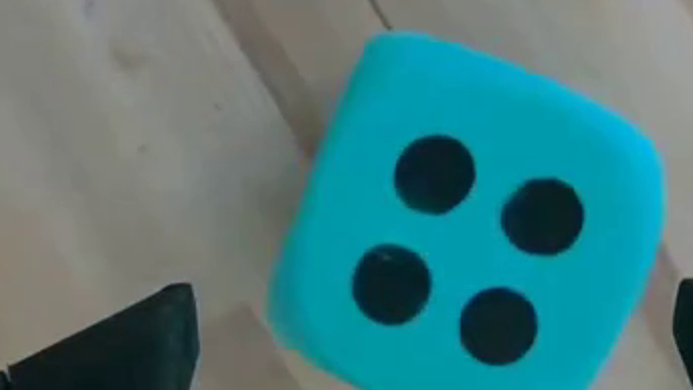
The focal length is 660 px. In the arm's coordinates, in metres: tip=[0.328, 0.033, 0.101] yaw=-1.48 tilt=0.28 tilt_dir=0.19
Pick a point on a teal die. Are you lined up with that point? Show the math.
Teal die: pixel (461, 233)
Where the gripper would land: (447, 281)
Offset right in the image ≈ 0.003 m
Offset up in the image ≈ 0.011 m
Image right, in the arm's axes = (cos(yaw), sin(yaw)) = (cos(-1.48), sin(-1.48)) = (0.091, -0.996)
Image up, in the arm's axes = (-sin(yaw), cos(yaw)) = (0.996, 0.091)
Move = offset right × image right + offset up × image up = 0.003 × (0.091, -0.996) + 0.011 × (0.996, 0.091) = (0.011, -0.002) m
Target = tip + move = (0.328, 0.033) + (0.011, -0.002) = (0.339, 0.031) m
Distance to move = √(0.011² + (-0.002)²) = 0.011 m
Lined up (within 0.02 m)? 0.011 < 0.02, so yes
